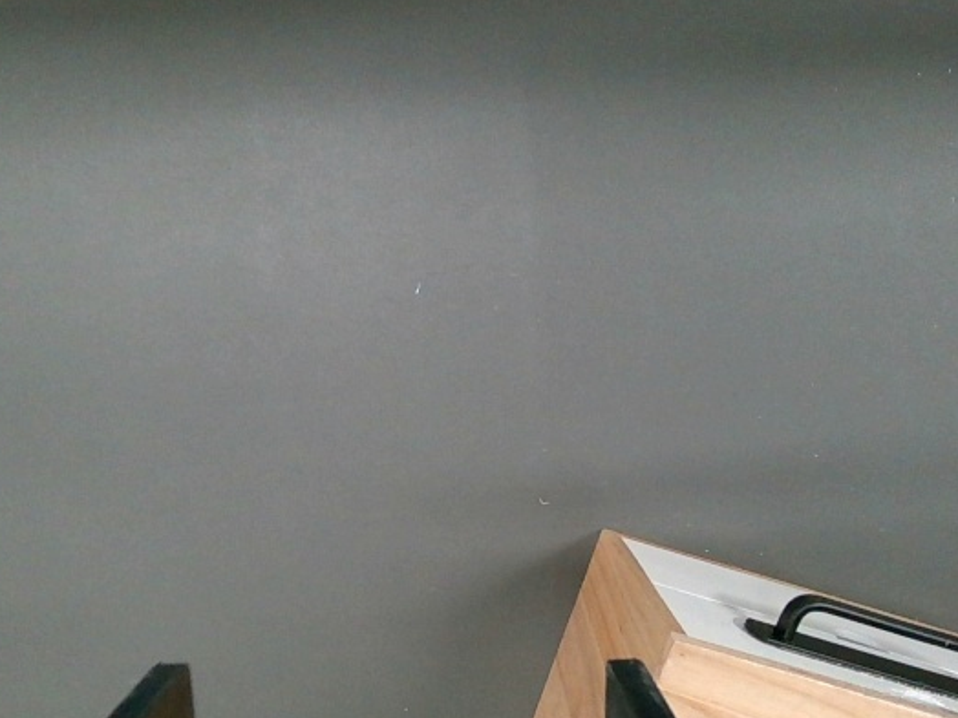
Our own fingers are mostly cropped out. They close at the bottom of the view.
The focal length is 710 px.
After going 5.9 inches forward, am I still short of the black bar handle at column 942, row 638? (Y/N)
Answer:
Y
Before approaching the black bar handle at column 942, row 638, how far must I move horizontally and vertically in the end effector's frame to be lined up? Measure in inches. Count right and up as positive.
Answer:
[12.7, -3.4]
